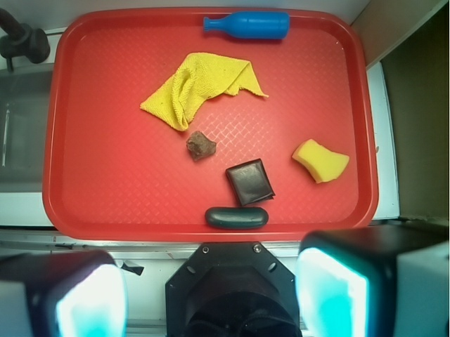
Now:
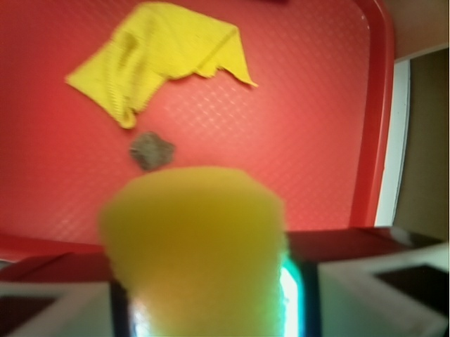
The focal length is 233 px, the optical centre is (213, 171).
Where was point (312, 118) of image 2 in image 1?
[312, 114]
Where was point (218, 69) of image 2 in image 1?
[240, 89]
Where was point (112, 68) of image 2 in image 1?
[175, 91]
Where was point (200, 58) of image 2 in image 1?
[228, 83]
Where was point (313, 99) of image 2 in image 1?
[310, 101]
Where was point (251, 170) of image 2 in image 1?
[272, 156]
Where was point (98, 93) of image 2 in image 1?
[162, 112]
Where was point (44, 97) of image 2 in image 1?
[125, 118]
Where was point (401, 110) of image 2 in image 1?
[381, 102]
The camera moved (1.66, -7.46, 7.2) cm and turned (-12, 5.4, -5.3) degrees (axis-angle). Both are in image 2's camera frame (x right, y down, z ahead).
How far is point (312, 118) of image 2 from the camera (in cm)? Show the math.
Match in image 1: (312, 114)
Lens distortion: small
Without the rotation = (312, 114) rotated by (12, -5.4, 5.3) degrees = (300, 71)
Parallax in y = 71 - 118 = -47 px
Pixels from centre = 71 - 171 = -100 px
Depth = (focal length * move down - pixels from centre * move ahead) / parallax = (233 * (-7.46) - (-100) * 7.2) / (-47) = (-1738.18 - (-720)) / (-47) = -1018.18 / (-47) = 21.7 cm
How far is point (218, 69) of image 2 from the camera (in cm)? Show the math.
Match in image 1: (240, 89)
Lens distortion: small
Without the rotation = (240, 89) rotated by (12, -5.4, 5.3) degrees = (230, 32)
Parallax in y = 32 - 69 = -37 px
Pixels from centre = 32 - 171 = -139 px
Depth = (focal length * move down - pixels from centre * move ahead) / parallax = (233 * (-7.46) - (-139) * 7.2) / (-37) = (-1738.18 - (-1000.8)) / (-37) = -737.38 / (-37) = 19.9 cm
